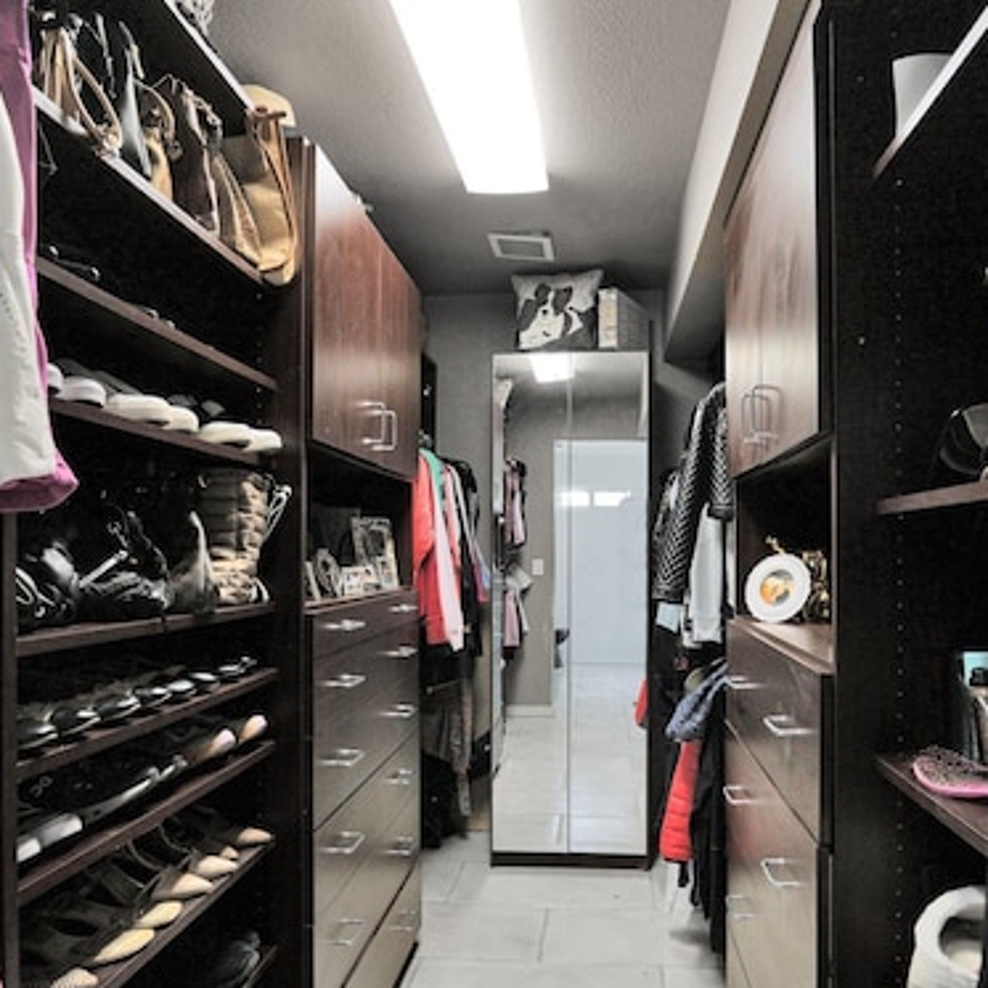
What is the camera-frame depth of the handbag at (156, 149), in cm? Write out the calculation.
Edges: (152, 85), (171, 200)
Physical size across the view ~ 19.3 cm
Apparent size = sqrt((171 - 152)**2 + (200 - 85)**2) = 117 px
Focal length ~ 790 px
Distance = focal length * physical size / apparent size = 790 * 19.3 / 117 = 130.3 cm
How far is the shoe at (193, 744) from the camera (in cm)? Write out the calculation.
Edges: (152, 756), (244, 729)
Physical size across the view ~ 17.1 cm
Apparent size = sqrt((244 - 152)**2 + (756 - 729)**2) = 96 px
Distance = focal length * physical size / apparent size = 790 * 17.1 / 96 = 140.7 cm
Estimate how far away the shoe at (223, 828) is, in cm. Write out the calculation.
Edges: (175, 817), (270, 843)
Physical size across the view ~ 19.6 cm
Apparent size = sqrt((270 - 175)**2 + (843 - 817)**2) = 98 px
Distance = focal length * physical size / apparent size = 790 * 19.6 / 98 = 158.0 cm
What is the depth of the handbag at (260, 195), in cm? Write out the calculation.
Edges: (256, 84), (268, 280)
Physical size across the view ~ 39.0 cm
Apparent size = sqrt((268 - 256)**2 + (280 - 84)**2) = 196 px
Distance = focal length * physical size / apparent size = 790 * 39.0 / 196 = 157.2 cm
